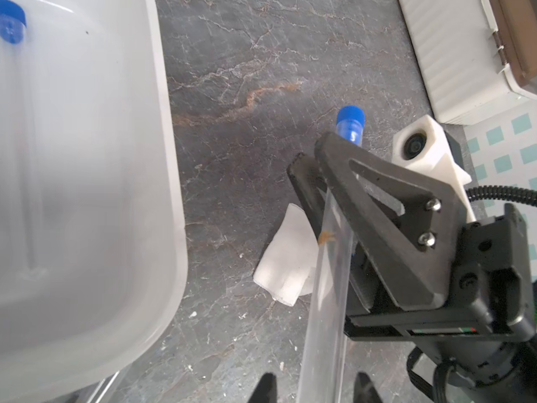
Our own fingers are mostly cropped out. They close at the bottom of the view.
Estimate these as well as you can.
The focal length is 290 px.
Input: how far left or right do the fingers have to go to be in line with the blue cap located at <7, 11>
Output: Left 18.4 cm
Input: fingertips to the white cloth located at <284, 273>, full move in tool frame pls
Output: Left 2.5 cm; down 6.4 cm; forward 15.3 cm
